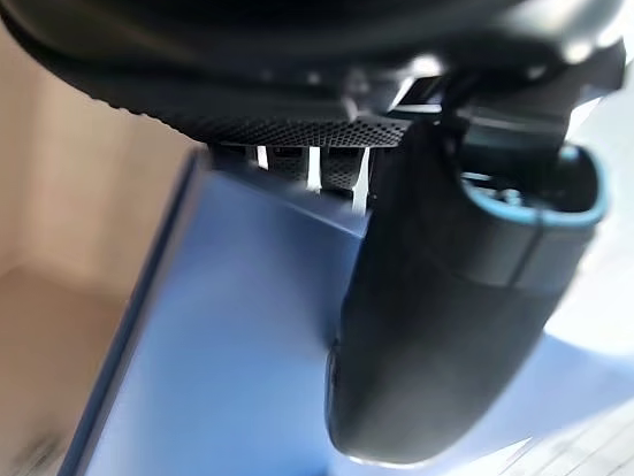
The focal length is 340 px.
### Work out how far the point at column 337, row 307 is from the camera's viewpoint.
The z-distance from the camera to the point at column 337, row 307 is 94 mm.

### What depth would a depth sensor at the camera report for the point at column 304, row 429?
The point at column 304, row 429 is at a depth of 118 mm.

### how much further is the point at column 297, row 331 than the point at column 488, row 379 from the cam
The depth offset of the point at column 297, row 331 relative to the point at column 488, row 379 is 35 mm.

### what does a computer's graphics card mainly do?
it mainly handles the work of drawing images and video for the screen.

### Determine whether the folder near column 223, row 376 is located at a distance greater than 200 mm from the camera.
nope

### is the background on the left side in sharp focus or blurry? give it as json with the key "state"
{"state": "blurry"}

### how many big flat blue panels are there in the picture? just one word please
one

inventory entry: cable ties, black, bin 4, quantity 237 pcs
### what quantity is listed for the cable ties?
the entry lists 237 pcs of cable ties.

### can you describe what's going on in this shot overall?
it's a tilted, partly blurry close-up with dark gripper-like hardware filling the top and right side. behind it is a smooth blue surface with a dark edge, and the left side fades into a plain tan and brown background. the right side is very bright and washed out.

